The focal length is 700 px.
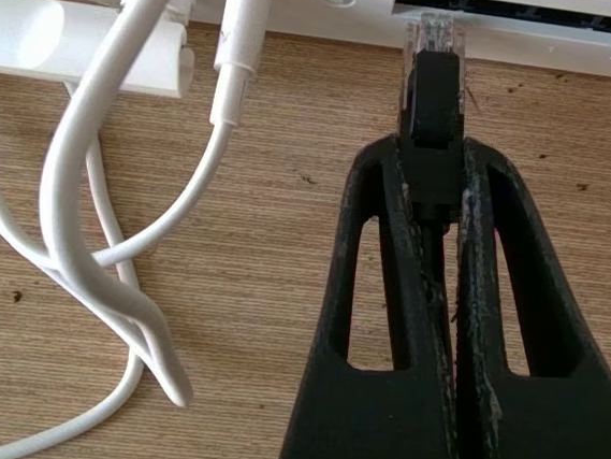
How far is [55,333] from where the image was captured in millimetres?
140

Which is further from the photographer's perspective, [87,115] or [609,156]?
[609,156]

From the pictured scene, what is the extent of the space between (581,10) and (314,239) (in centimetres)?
6.8

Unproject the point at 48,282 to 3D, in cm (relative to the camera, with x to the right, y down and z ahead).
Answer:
(-5.0, 1.0, 14.2)

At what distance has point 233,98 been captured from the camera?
0.123 meters

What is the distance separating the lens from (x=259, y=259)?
142mm

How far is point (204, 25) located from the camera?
0.500 feet

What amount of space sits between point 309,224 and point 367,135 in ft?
0.074

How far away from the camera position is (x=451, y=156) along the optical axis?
4.54 inches

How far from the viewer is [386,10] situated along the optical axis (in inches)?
5.24

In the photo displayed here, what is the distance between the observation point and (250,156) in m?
0.146

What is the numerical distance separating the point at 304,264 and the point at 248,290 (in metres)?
0.012

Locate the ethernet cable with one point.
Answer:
(433, 102)

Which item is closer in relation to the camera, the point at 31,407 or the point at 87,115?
the point at 87,115

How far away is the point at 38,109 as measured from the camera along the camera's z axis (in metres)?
0.149

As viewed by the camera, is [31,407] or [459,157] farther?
[31,407]

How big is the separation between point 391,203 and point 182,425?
0.062 metres

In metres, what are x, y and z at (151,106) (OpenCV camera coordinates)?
(-0.032, -0.026, 0.148)
